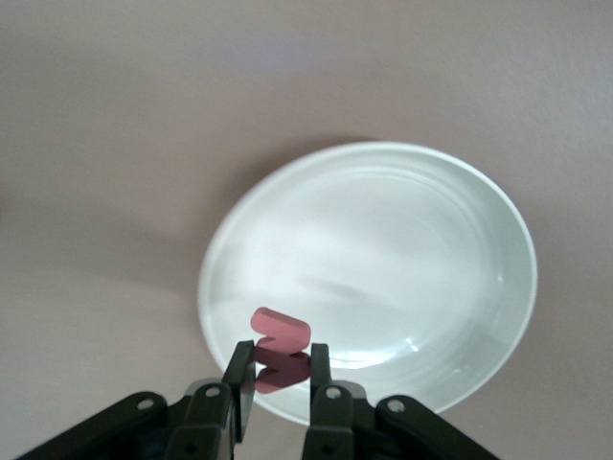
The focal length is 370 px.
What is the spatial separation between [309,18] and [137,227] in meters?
0.15

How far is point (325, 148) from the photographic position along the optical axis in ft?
0.68

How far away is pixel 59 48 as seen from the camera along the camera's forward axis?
185 millimetres

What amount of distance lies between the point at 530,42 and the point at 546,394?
0.25 meters

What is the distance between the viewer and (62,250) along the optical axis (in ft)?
0.74

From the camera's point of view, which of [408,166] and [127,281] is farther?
[127,281]

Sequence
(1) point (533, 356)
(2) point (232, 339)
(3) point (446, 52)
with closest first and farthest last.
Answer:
1. (3) point (446, 52)
2. (2) point (232, 339)
3. (1) point (533, 356)

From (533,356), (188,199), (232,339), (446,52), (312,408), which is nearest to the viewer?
(312,408)

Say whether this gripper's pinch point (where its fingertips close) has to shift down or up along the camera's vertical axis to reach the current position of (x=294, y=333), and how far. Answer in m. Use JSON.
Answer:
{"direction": "up", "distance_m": 0.020}

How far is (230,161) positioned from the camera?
0.21m

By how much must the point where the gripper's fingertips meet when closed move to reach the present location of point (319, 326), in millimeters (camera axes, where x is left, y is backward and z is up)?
(-18, -84, -3)

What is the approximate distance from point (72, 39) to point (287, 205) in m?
0.14

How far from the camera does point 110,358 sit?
258 millimetres

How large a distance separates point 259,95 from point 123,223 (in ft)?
0.36

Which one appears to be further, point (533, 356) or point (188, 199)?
point (533, 356)

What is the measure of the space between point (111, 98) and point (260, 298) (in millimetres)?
141

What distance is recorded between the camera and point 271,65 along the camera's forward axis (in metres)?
0.19

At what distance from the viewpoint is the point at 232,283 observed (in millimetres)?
225

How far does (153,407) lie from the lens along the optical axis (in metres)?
0.11

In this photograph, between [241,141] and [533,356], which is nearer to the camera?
[241,141]

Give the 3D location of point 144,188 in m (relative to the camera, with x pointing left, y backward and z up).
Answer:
(0.095, -0.213, 0.025)

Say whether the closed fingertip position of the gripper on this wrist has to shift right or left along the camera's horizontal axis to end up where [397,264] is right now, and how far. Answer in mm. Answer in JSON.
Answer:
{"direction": "right", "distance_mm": 67}

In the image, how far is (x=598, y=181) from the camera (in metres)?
0.22

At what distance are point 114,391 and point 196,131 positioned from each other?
202mm

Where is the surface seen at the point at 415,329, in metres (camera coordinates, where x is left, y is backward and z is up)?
(-0.072, -0.251, -0.066)

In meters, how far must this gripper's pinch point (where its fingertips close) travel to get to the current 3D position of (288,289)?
0.07

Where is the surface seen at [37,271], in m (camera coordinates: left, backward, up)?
(0.171, -0.231, -0.025)
